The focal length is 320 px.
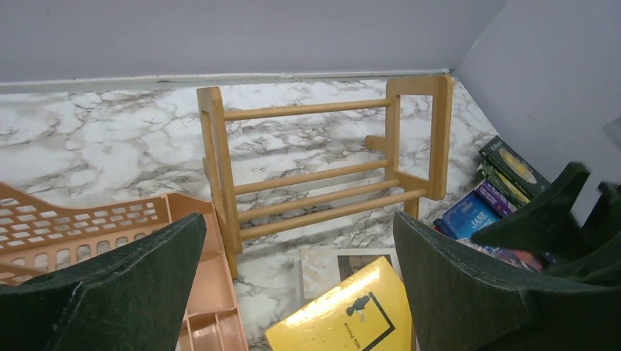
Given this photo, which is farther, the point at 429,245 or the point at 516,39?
the point at 516,39

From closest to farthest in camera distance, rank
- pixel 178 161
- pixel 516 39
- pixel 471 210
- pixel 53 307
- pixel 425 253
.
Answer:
1. pixel 53 307
2. pixel 425 253
3. pixel 178 161
4. pixel 471 210
5. pixel 516 39

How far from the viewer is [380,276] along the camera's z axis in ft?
1.577

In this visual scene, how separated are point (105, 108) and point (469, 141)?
0.808 metres

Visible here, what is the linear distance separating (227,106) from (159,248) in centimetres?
58.4

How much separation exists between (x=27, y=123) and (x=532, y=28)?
3.520 ft

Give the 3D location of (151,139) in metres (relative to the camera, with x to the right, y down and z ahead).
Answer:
(-0.288, -0.071, 0.560)

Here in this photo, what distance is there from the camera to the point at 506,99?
85.6 cm

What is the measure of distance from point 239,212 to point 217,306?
136mm

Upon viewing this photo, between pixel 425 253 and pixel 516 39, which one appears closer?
pixel 425 253

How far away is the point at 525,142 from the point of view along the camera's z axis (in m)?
0.828

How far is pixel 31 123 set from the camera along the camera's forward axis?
1.689 ft

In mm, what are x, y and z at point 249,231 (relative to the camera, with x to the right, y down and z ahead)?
(-86, 70, 423)

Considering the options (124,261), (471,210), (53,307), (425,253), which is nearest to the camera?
(53,307)

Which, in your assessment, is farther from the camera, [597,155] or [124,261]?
[597,155]

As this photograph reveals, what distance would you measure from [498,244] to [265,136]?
1.463 feet

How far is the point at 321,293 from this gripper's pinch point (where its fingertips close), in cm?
34.3

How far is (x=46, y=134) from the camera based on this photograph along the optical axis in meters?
0.513

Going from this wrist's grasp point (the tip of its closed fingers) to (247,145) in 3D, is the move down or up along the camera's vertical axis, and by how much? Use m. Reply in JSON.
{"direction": "up", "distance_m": 0.083}

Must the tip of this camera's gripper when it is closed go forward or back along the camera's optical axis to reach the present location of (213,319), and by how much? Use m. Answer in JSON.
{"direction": "forward", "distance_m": 0.267}

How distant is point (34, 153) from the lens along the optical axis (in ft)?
1.610

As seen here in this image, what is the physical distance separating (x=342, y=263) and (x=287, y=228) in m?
0.112

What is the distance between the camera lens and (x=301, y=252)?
481 millimetres

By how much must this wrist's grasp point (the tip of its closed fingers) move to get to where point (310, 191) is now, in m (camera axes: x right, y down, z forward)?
(0.001, 0.005, 0.445)

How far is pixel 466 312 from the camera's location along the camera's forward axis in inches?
3.18

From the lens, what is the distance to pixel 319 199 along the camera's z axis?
1.772 feet

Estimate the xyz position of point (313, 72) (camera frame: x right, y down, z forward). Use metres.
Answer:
(-0.001, -0.263, 0.776)
